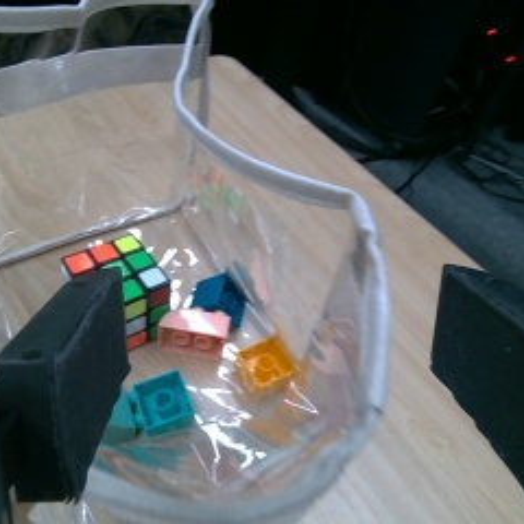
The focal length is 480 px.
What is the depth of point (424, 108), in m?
1.630
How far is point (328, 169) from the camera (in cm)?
53.4
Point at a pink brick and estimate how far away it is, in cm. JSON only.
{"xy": [193, 328], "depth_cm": 32.6}
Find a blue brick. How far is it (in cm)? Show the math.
Pixel: (219, 295)
Endpoints: (197, 283), (244, 310)
Apparent size = √((244 − 197)² + (310 − 283)²) = 54 px
True size ≈ 4.2 cm
Depth = focal length × true size ÷ apparent size = 480 × 4.2 ÷ 54 = 37.3 cm
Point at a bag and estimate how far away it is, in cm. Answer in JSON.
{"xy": [363, 252], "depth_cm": 16.5}
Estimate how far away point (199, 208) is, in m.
0.451
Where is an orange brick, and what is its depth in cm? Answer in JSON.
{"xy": [265, 363], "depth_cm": 33.3}
